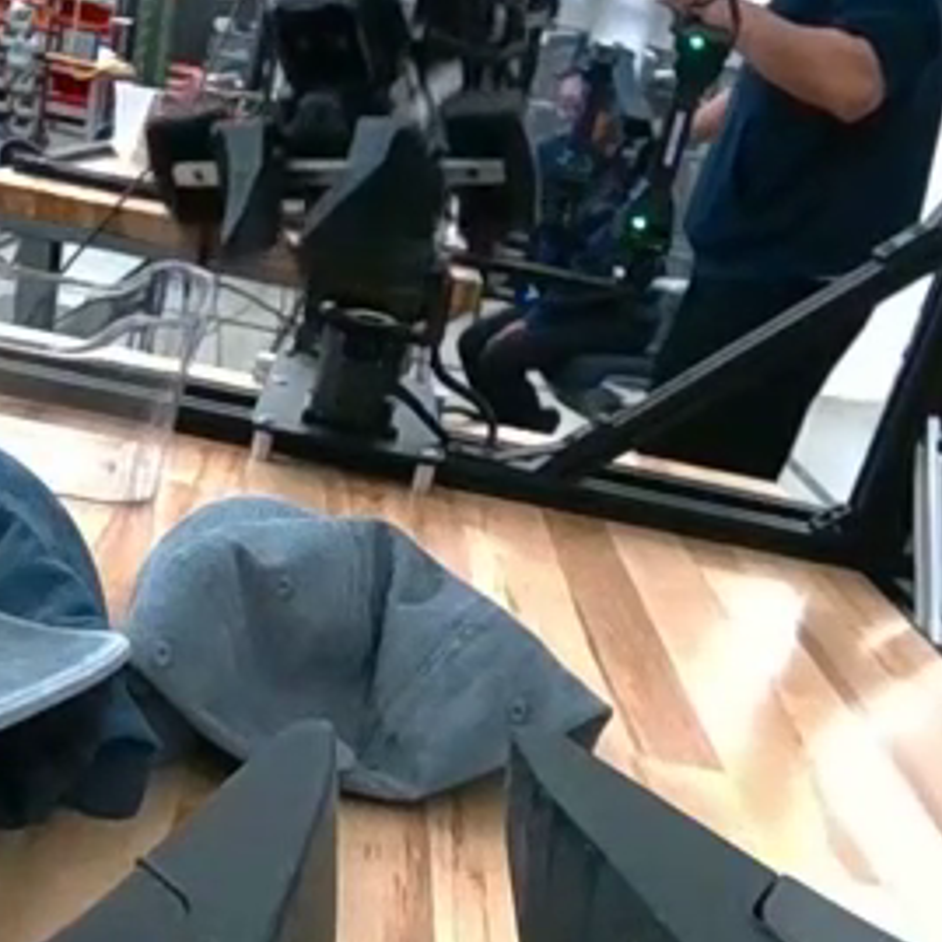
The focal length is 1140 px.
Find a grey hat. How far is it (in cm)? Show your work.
Pixel: (306, 618)
Edge pixels: (139, 587), (601, 728)
Apparent span = √((601 - 139)² + (728 - 587)²) = 483 px
True span ≈ 17.8 cm
Depth = focal length × true span / apparent span = 1140 × 17.8 / 483 = 42.0 cm
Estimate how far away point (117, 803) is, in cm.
37.5
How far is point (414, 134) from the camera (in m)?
0.512
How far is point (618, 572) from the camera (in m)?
0.679
